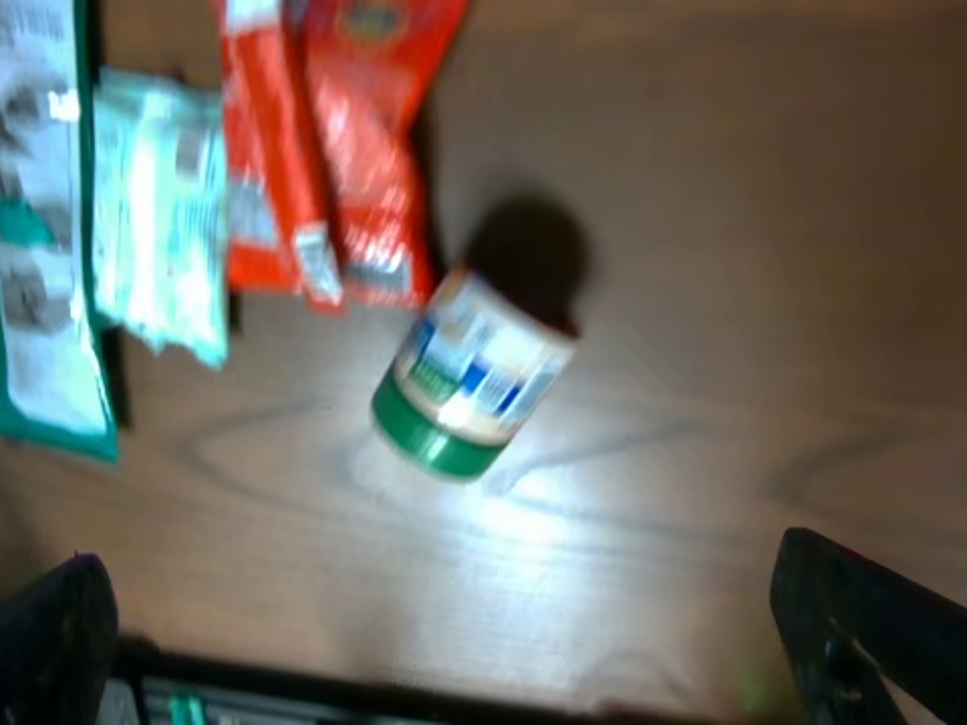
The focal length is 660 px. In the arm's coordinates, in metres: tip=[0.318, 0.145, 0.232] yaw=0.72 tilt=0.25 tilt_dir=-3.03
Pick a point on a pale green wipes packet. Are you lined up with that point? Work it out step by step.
Pale green wipes packet: at (162, 152)
Where the gripper would land: (522, 325)
Offset right in the picture ≈ -0.175 m
Offset up in the picture ≈ 0.067 m
Picture right, in the arm's axes = (cos(yaw), sin(yaw)) = (cos(0.72), sin(0.72)) = (0.752, 0.659)
Picture up, in the arm's axes = (-sin(yaw), cos(yaw)) = (-0.659, 0.752)
Move = offset right · picture right + offset up · picture up = -0.175 · (0.752, 0.659) + 0.067 · (-0.659, 0.752) = (-0.176, -0.065) m
Goal = tip + move = (0.318, 0.145) + (-0.176, -0.065) = (0.142, 0.080) m
Distance to move = √((-0.176)² + (-0.065)²) = 0.188 m
Lined up (within 0.02 m)? 0.188 ≥ 0.02, so no
